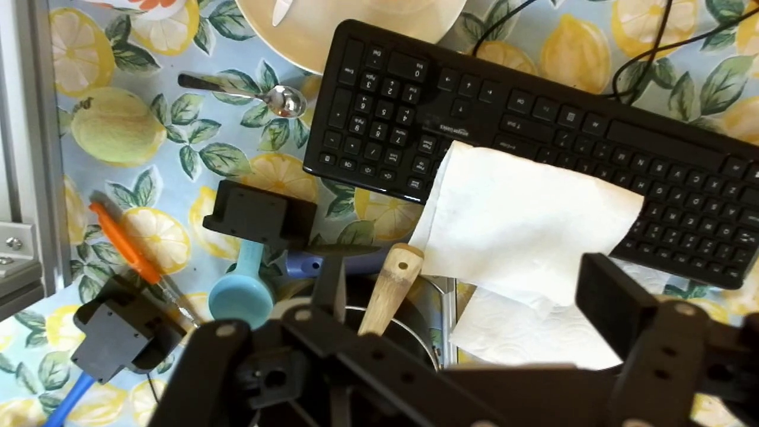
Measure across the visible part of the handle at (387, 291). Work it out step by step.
Actual span ≈ 2.5 cm
Opposite edges: (375, 286), (404, 298)
Apparent span = √((404 − 375)² + (298 − 286)²) = 31 px
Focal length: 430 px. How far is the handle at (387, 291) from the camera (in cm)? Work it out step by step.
Distance from the camera = focal length × actual span / apparent span = 430 × 2.5 / 31 = 34.7 cm
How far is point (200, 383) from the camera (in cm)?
8.9
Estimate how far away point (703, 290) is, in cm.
45.8
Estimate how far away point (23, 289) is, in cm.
41.9
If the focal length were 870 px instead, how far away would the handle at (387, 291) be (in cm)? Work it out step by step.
Distance from the camera = focal length × actual span / apparent span = 870 × 2.5 / 31 = 70.2 cm
